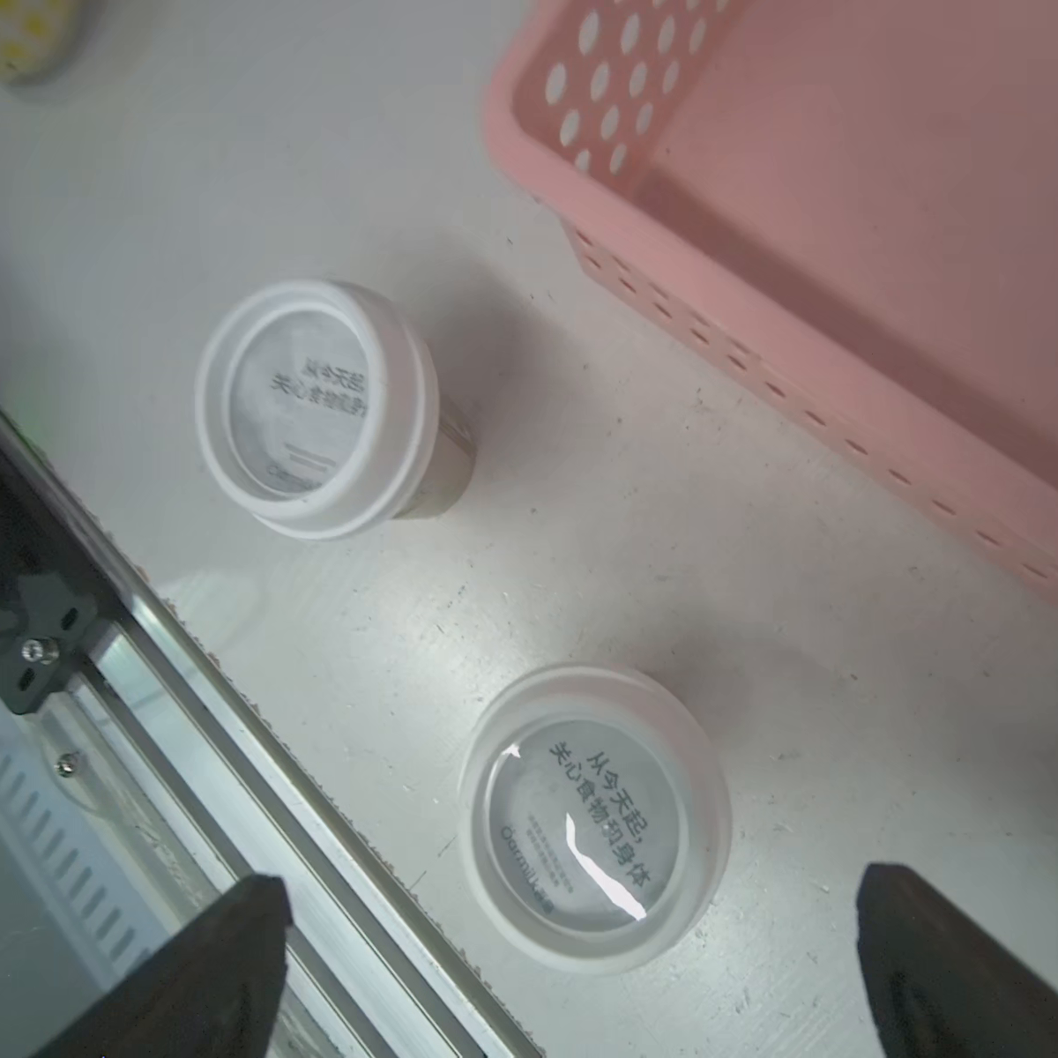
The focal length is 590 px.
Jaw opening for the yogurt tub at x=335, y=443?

That'd be about 0.068 metres.

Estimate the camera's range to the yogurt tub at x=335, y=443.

I'd estimate 0.162 metres.

